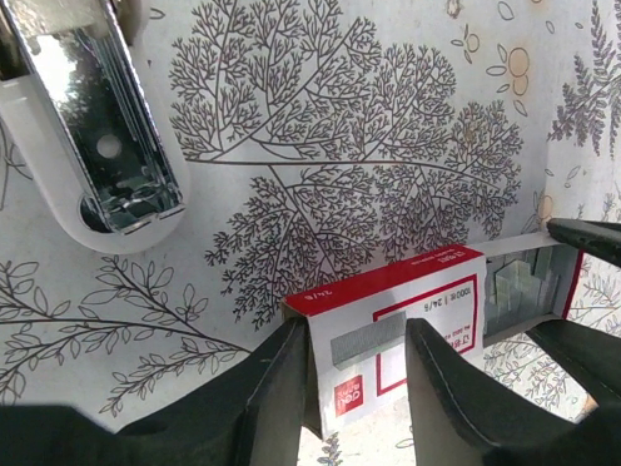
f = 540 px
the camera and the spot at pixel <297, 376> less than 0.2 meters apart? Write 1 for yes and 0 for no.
1

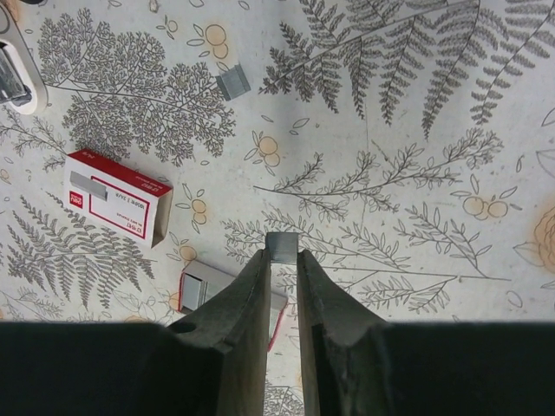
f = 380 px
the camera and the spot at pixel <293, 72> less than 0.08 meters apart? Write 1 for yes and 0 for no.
0

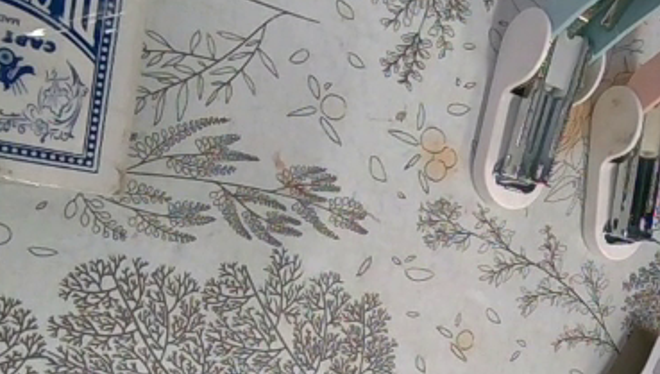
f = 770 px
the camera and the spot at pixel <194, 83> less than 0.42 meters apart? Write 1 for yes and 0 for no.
1

